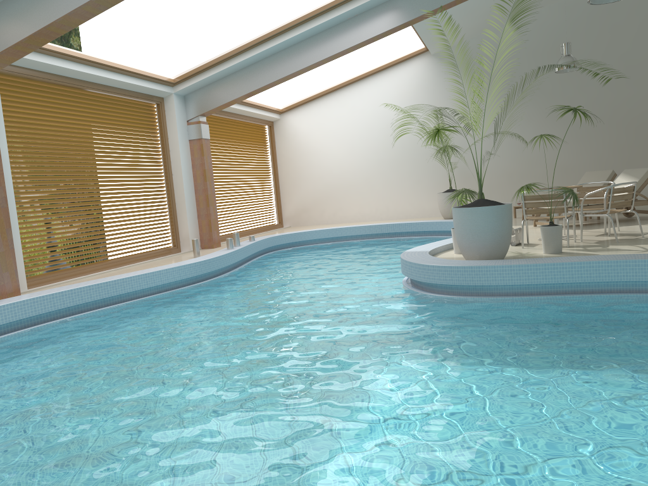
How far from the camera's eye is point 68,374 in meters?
4.32

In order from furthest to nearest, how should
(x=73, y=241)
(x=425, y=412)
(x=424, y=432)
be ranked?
1. (x=73, y=241)
2. (x=425, y=412)
3. (x=424, y=432)

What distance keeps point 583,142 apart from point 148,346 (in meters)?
12.0

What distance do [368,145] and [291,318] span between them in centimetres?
1022

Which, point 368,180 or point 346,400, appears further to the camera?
point 368,180

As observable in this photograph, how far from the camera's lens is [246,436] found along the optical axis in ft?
9.60

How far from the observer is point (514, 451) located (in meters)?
2.52

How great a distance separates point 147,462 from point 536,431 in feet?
6.18

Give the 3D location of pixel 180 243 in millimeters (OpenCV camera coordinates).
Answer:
(-2825, 6, 11059)

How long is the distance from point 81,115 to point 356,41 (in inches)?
189

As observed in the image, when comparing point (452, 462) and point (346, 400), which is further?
point (346, 400)

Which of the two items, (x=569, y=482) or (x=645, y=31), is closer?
(x=569, y=482)

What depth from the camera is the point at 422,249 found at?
7.40m

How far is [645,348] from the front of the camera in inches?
147

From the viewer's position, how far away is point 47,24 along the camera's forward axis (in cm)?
588

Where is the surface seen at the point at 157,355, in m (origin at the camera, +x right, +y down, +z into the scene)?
(-1.38, 0.93, 4.63)

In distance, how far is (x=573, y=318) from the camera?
4.63 meters

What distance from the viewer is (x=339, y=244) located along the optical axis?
12.4 m

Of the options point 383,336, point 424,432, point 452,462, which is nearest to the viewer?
point 452,462

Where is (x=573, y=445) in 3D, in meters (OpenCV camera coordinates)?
(1.12, 0.91, 2.53)

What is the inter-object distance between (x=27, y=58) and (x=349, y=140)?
905 cm

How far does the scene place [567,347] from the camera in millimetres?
3913

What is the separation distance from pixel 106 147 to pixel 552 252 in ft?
23.8
